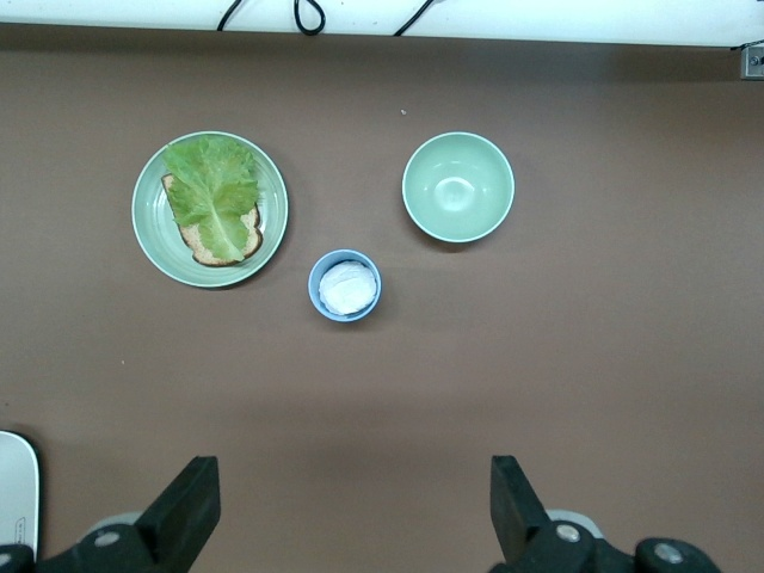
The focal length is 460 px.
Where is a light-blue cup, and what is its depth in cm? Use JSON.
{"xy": [340, 256], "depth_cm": 53.7}
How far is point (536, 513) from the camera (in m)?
0.115
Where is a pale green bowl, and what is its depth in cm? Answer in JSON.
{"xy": [457, 176], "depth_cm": 59.8}
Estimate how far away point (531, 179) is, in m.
0.614
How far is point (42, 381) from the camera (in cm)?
60.7
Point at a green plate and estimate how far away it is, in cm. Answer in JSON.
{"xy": [158, 233], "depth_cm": 59.6}
